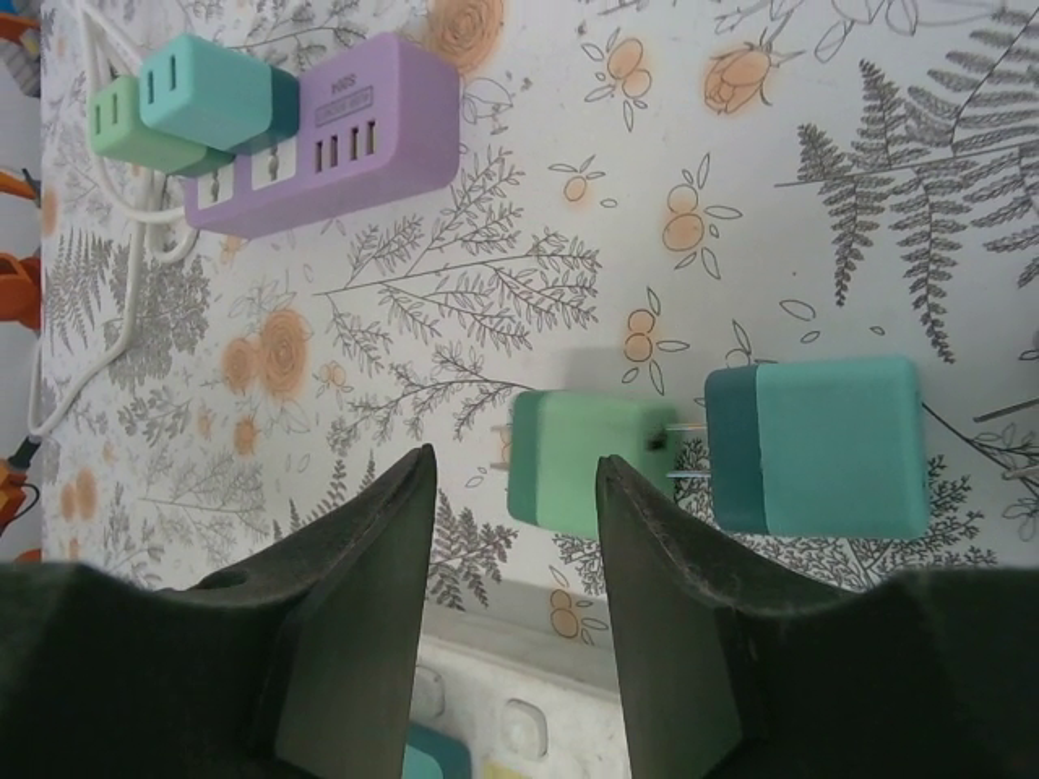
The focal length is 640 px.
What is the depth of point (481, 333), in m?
0.238
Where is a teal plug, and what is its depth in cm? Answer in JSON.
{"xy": [215, 96], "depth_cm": 22.9}
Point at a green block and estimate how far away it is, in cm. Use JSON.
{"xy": [564, 430], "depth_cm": 18.4}
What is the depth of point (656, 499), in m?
0.111
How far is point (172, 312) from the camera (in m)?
0.391
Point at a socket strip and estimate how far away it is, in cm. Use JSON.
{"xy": [377, 142], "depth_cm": 22.8}
